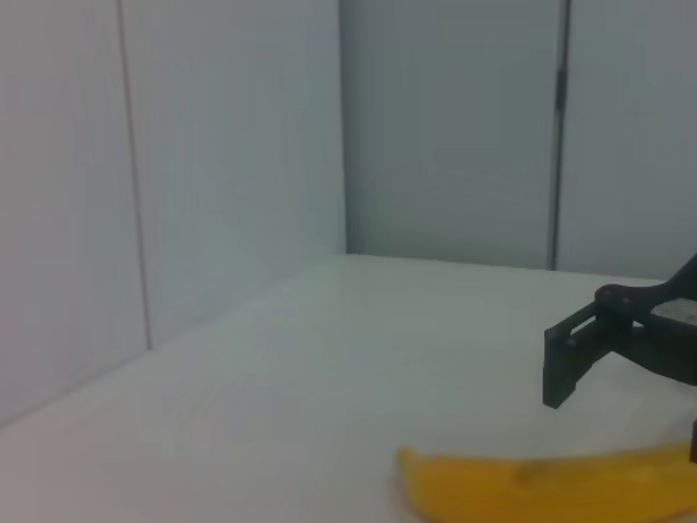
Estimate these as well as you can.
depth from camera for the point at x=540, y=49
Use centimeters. Around 91.7 cm.
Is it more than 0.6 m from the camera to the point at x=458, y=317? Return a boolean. True
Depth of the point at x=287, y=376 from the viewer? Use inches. Roughly 25.9 in.
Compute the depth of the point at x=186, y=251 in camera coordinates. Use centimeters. The point at x=186, y=251 sits about 77.9 cm away.
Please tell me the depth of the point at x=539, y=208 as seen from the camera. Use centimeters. Around 96.1 cm.
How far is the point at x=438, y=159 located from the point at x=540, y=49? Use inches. Approximately 6.5 in.
